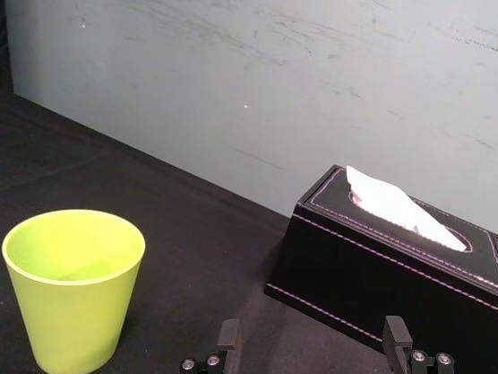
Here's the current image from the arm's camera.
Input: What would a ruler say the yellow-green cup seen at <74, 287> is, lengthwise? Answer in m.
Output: 0.094 metres
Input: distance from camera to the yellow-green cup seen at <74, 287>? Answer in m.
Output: 0.157 metres
